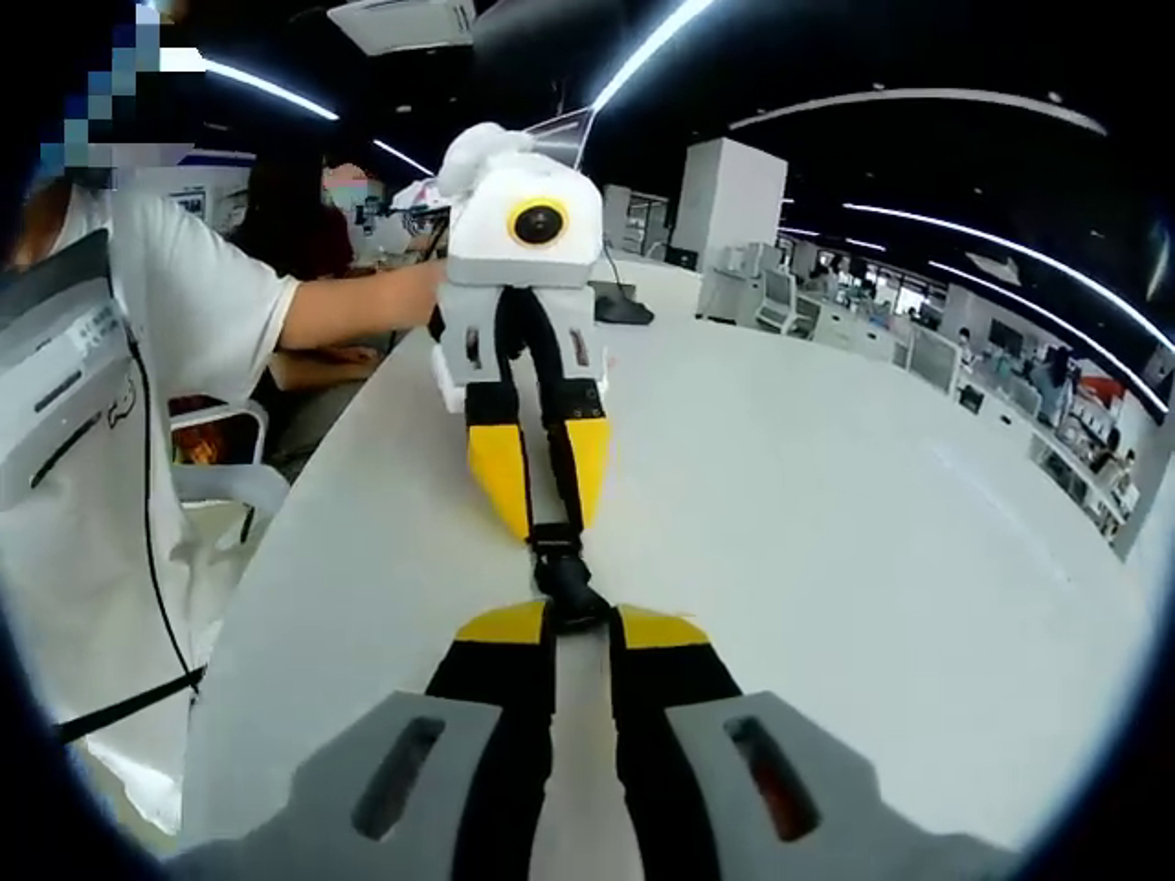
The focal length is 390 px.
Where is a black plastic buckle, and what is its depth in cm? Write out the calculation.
Pixel: (560, 569)
Opposite edges: (539, 587), (587, 567)
Span in pixels = sqrt((587 - 539)^2 + (587 - 567)^2) = 52 px
Actual span ≈ 1.9 cm
Depth = focal length * actual span / span in pixels = 390 * 1.9 / 52 = 14.2 cm
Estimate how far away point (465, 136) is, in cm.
14.2
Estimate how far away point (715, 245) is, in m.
4.199
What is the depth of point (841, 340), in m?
2.341
